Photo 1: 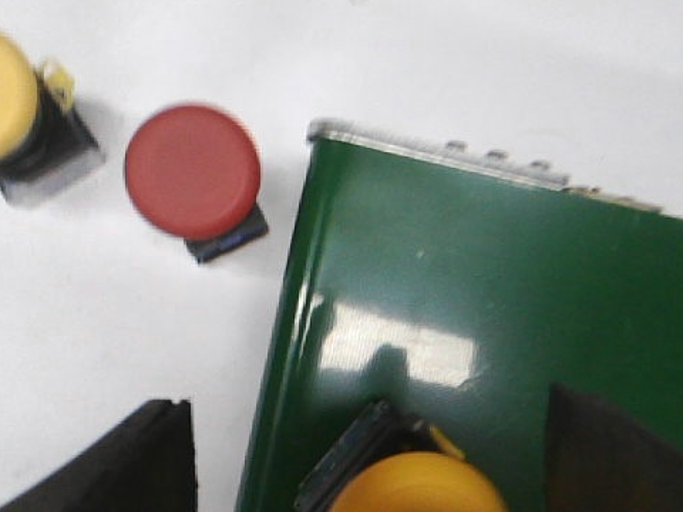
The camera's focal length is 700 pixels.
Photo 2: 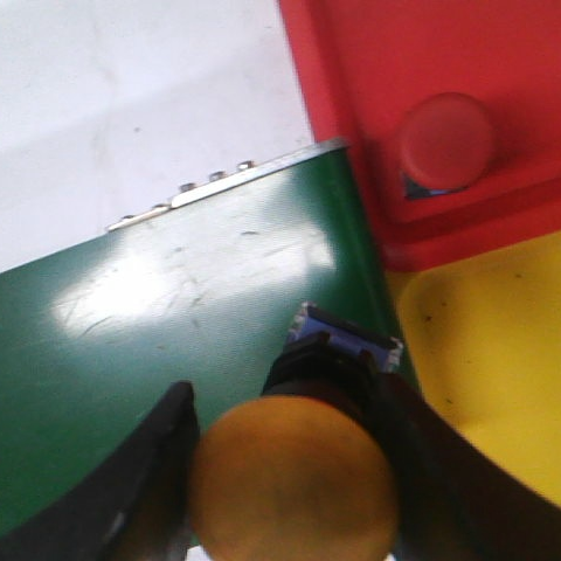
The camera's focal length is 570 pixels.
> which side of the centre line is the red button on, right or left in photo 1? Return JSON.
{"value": "left"}
